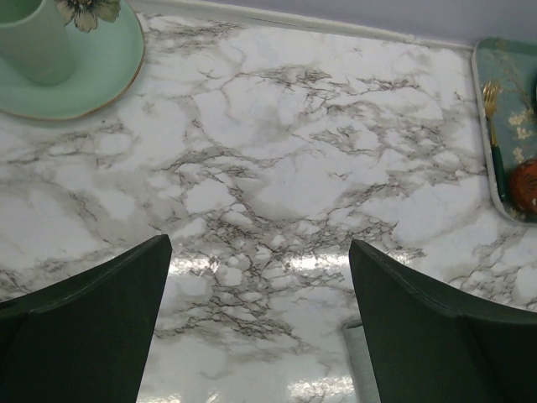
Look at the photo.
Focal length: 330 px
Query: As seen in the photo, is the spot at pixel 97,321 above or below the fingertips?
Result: The spot at pixel 97,321 appears below the fingertips in the photo.
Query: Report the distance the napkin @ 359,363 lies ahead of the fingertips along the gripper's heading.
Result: That'd be 0.023 metres.
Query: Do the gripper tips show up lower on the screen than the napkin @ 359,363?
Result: No.
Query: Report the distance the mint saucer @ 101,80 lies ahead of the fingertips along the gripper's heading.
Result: That'd be 0.279 metres.
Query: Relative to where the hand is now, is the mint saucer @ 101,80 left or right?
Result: Left, I think.
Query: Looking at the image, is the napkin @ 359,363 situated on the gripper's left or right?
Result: right
